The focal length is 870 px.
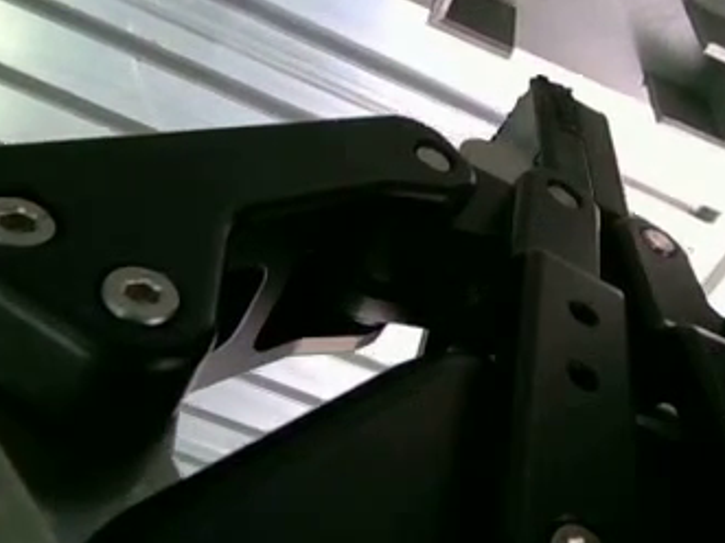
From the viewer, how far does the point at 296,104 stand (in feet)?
1.240

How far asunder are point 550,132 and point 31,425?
0.301ft

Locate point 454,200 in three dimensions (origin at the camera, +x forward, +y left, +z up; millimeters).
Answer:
(115, -12, 10)

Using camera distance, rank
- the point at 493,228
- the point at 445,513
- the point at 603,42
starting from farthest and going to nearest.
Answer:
1. the point at 603,42
2. the point at 493,228
3. the point at 445,513

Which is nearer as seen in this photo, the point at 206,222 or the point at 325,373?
the point at 206,222

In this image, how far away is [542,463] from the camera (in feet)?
0.242

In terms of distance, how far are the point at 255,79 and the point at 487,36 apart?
0.377 feet

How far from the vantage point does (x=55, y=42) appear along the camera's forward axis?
0.379 meters

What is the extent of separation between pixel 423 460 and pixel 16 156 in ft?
0.160

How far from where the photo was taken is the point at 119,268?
0.082 m

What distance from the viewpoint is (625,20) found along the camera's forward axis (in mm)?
323

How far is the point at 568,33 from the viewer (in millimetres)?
331

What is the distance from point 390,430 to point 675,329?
0.042m

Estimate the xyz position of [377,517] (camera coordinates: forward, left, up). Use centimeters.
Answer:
(7.3, -0.1, -2.0)

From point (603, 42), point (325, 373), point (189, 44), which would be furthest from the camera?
point (325, 373)

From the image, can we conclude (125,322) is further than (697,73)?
No

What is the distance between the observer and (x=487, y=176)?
0.129m

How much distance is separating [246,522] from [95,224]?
33mm

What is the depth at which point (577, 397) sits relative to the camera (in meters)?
0.083

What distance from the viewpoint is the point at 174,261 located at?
8.5cm

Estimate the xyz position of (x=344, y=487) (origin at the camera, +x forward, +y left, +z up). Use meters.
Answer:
(0.074, 0.001, -0.018)

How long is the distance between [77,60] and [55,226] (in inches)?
12.76

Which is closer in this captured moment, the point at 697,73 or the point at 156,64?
the point at 697,73
